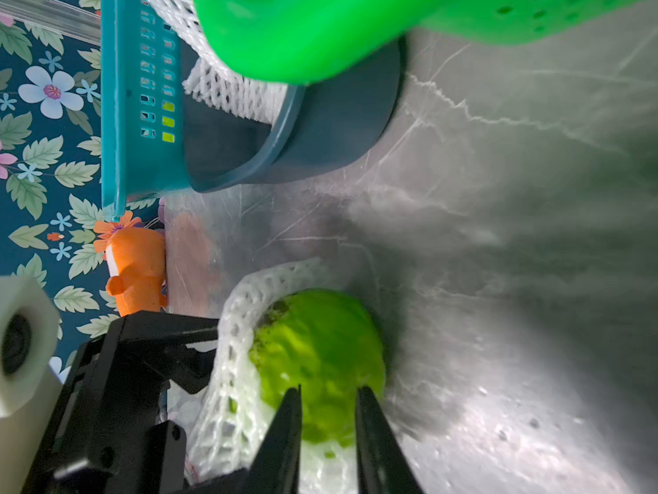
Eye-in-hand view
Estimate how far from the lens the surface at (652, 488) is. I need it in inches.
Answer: Around 3.5 in.
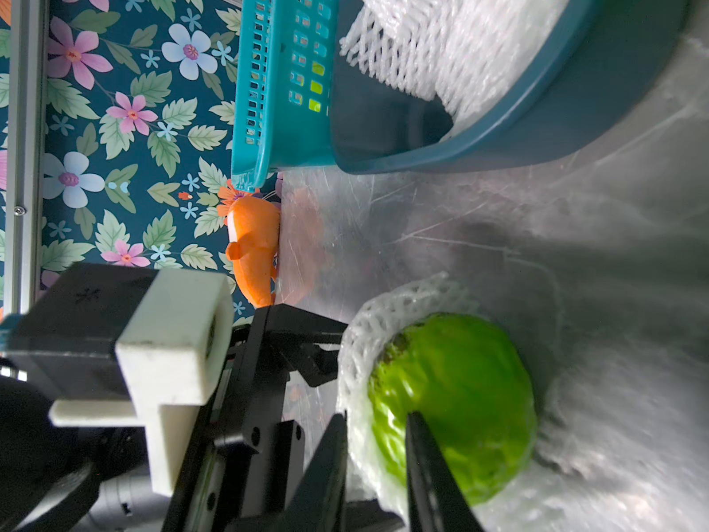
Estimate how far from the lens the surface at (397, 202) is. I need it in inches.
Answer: Around 9.3 in.
